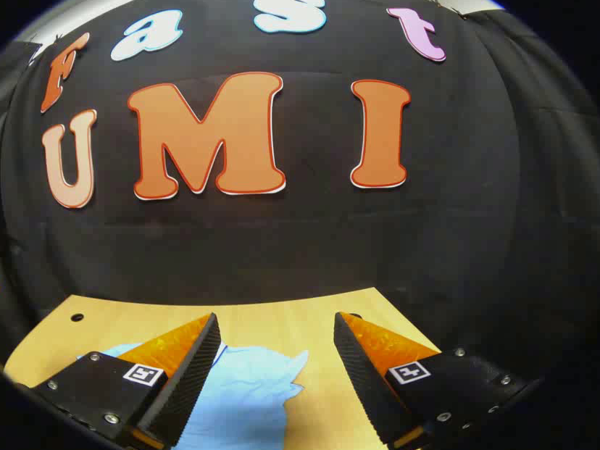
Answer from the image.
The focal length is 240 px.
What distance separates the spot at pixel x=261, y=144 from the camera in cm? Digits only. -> 48.4
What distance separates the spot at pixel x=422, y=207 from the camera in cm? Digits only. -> 61.2
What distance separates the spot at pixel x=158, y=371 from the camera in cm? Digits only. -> 6.2
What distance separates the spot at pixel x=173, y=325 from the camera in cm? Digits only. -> 52.1
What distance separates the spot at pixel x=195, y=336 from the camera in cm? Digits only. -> 10.5
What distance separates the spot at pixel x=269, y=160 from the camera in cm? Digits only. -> 49.9
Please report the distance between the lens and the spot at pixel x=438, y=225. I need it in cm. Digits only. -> 64.1
